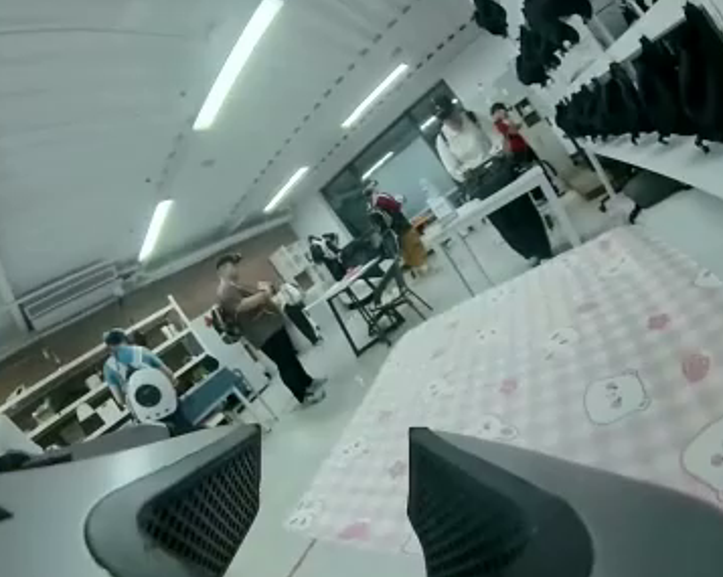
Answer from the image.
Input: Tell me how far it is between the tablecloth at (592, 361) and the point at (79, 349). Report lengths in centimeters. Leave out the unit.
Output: 509
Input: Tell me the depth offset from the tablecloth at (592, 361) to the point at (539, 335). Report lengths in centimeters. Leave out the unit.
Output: 14
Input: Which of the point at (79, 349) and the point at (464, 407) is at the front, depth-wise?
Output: point at (464, 407)
